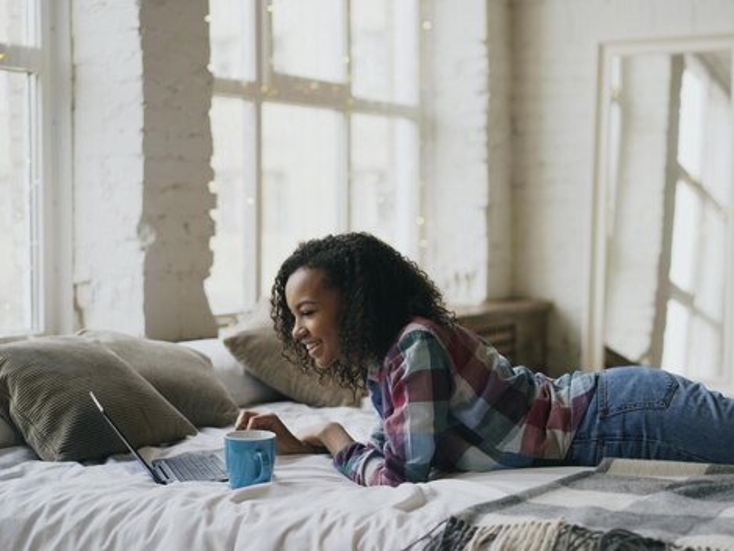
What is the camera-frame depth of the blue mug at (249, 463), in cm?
225.2
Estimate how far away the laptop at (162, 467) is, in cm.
247.1
